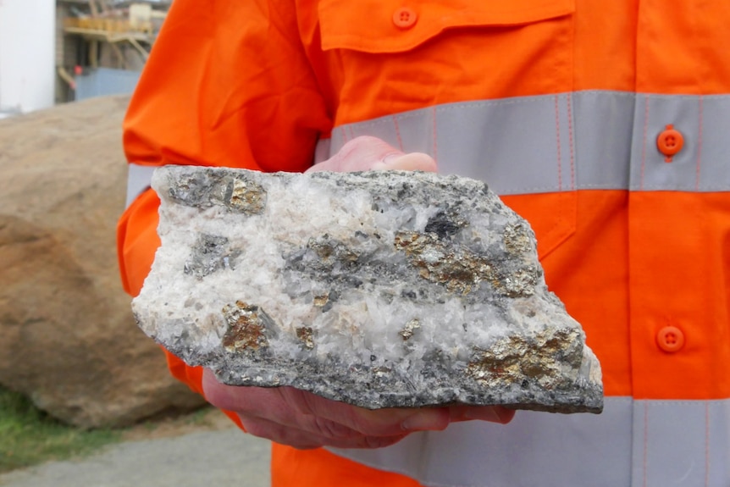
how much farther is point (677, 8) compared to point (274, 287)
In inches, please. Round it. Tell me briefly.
Depth-wise, point (677, 8) exceeds point (274, 287) by 4 inches.
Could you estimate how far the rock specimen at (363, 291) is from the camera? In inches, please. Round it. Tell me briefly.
The distance between the lens and the rock specimen at (363, 291) is 16 inches.
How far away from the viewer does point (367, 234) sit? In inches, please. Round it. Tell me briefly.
In this image, the depth of point (367, 234) is roughly 16 inches.
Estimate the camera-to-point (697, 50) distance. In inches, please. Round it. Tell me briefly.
Point (697, 50) lies at roughly 20 inches from the camera.
